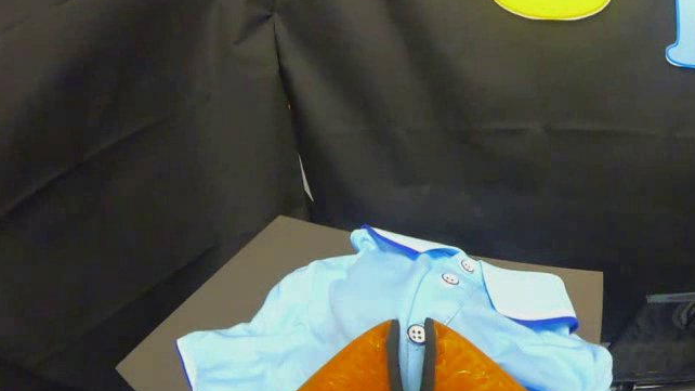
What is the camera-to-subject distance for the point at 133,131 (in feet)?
2.139

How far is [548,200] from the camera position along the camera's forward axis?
764 millimetres

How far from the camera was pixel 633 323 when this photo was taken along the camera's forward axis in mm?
239

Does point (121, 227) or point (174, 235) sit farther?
point (174, 235)

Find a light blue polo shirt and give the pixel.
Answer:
(379, 300)

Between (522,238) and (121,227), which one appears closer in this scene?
(121,227)

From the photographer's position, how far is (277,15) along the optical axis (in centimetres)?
76.7

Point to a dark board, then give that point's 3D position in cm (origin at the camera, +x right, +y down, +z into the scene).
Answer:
(227, 288), at (-13.2, 11.3, 35.6)

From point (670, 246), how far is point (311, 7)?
1.146 meters

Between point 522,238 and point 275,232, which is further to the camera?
point 522,238

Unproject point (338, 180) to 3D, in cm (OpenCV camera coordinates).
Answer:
(-2.6, -4.6, 94.6)

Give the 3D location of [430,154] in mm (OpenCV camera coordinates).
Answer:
(199, -115, 838)

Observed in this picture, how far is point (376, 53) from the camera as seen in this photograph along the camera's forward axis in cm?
75.0

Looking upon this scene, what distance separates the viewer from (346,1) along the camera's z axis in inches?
27.71

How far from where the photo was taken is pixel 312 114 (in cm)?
86.1

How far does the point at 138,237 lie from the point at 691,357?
1010 mm

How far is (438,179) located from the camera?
2.838 feet

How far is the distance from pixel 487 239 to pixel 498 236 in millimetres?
34

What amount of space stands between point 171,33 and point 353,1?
42.3 centimetres
